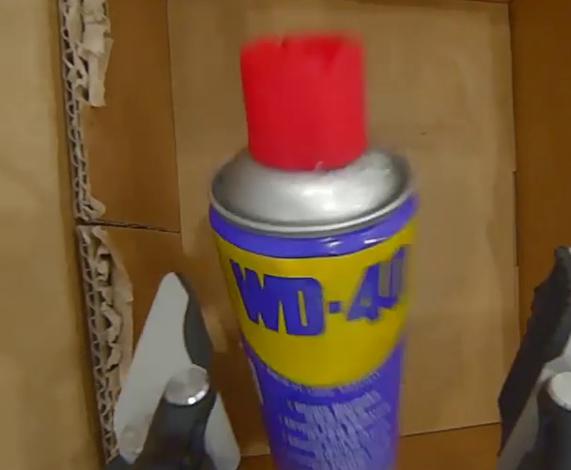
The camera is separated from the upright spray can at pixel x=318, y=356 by 13 centimetres.
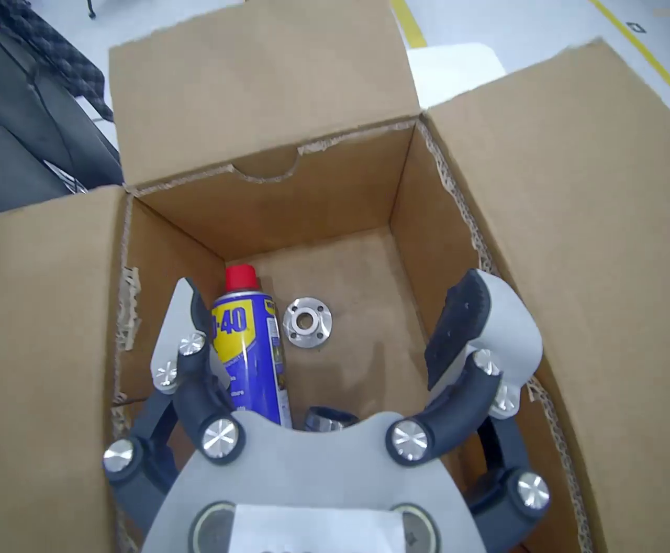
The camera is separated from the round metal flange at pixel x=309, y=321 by 28 centimetres.
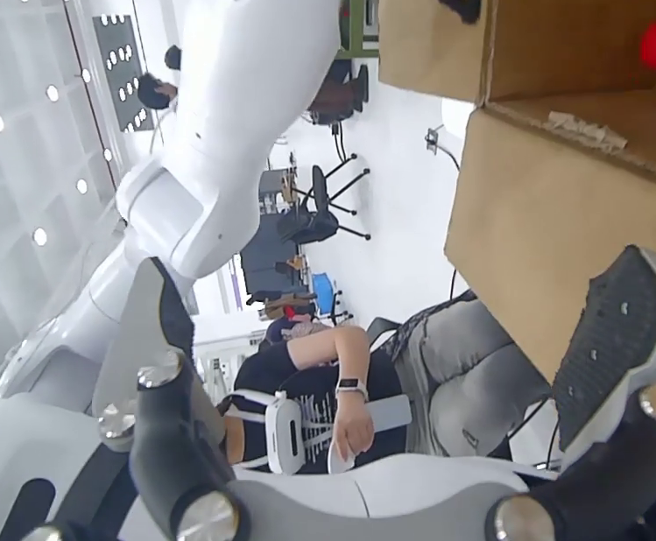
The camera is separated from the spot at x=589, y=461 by 6 centimetres.
